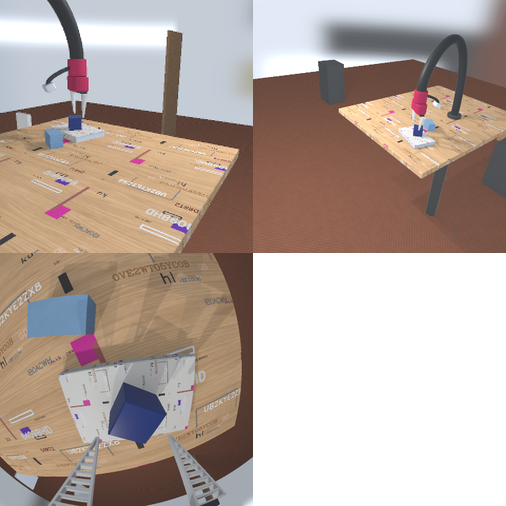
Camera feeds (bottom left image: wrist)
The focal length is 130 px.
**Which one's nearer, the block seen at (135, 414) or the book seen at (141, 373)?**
The block

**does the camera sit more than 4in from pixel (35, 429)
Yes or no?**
Yes

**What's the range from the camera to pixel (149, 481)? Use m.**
Approximately 1.926m

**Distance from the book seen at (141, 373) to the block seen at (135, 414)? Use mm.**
Approximately 55mm

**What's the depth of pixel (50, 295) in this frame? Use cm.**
Approximately 13.0cm

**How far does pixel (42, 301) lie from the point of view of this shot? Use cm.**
Approximately 9.5cm

